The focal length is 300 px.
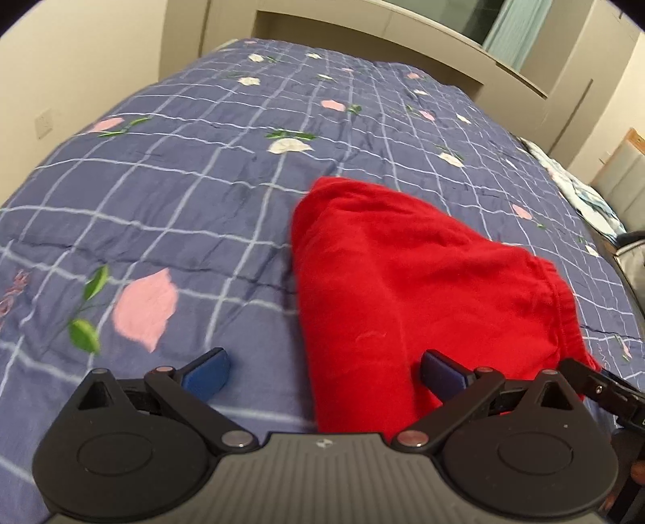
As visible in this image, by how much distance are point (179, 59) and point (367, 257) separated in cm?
185.8

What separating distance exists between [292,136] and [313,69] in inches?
18.62

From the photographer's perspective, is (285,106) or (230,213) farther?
(285,106)

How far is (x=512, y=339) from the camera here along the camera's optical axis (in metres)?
0.188

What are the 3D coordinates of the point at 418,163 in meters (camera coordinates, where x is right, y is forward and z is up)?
(0.132, 0.390, 0.167)

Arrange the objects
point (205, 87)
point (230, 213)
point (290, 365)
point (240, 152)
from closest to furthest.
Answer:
point (290, 365) < point (230, 213) < point (240, 152) < point (205, 87)

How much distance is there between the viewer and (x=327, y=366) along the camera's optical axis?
14.0 cm

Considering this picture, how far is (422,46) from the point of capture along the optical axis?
3.938ft

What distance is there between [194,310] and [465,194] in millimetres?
371

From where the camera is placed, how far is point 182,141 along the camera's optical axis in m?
0.265

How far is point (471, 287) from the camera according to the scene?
200 mm

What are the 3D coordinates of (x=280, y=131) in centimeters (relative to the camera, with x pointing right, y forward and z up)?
(-5.5, 33.3, 18.3)

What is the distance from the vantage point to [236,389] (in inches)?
5.56

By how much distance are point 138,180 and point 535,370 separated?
14.13 inches

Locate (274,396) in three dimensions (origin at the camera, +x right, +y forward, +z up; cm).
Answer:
(-2.6, 14.5, -6.0)

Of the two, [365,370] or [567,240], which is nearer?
[365,370]

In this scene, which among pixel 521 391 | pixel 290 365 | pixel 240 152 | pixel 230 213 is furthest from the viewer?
pixel 240 152

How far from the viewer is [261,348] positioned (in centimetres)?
16.1

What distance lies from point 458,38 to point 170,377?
1895 millimetres

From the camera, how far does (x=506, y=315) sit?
7.86 inches

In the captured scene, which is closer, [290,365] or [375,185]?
[290,365]

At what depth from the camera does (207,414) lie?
6.9 centimetres

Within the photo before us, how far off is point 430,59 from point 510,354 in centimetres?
183.0
